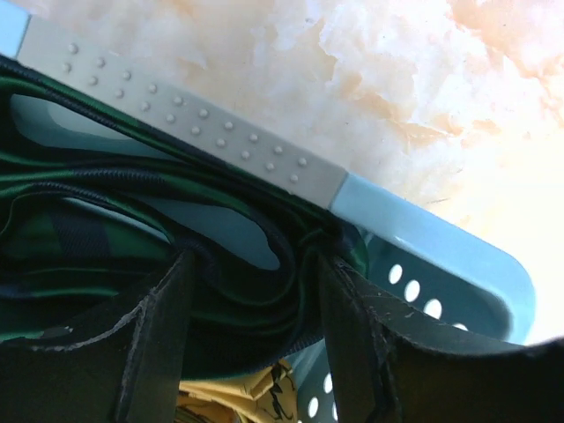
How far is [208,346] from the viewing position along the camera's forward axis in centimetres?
15.0

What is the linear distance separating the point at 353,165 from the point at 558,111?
0.091 m

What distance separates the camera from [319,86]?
165mm

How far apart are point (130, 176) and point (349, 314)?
0.109 metres

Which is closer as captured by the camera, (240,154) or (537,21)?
(240,154)

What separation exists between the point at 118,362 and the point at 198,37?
139mm

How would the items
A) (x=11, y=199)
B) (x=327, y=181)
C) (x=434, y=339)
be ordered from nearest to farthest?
(x=434, y=339) < (x=327, y=181) < (x=11, y=199)

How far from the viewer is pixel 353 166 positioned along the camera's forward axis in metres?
0.175

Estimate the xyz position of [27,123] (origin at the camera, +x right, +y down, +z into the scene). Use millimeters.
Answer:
(-116, -40, 164)

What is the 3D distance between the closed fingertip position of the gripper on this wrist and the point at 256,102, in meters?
0.069

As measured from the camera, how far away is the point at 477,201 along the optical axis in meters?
0.182

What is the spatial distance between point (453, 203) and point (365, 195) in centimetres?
10.1

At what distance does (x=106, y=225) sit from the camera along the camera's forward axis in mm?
170

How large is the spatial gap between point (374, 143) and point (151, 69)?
0.337ft

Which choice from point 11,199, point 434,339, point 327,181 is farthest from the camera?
point 11,199

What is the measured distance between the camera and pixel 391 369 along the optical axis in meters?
0.062

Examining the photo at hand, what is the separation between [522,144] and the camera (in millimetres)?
177

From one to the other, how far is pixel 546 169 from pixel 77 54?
19.4 centimetres

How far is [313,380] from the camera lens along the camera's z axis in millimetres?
173

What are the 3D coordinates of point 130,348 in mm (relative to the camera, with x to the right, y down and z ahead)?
(-28, 25, 68)

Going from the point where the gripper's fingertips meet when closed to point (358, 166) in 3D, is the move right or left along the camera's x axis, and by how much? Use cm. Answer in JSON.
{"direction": "right", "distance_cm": 4.5}

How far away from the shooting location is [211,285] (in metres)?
0.156

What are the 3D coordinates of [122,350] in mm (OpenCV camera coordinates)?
(-28, 24, 64)

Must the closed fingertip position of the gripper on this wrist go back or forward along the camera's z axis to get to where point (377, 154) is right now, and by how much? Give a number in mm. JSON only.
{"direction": "forward", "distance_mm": 25}

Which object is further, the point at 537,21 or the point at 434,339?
the point at 537,21

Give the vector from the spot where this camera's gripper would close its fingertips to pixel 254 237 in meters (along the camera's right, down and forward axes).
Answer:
(-0.002, -0.007, 0.027)

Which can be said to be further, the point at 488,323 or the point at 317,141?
the point at 317,141
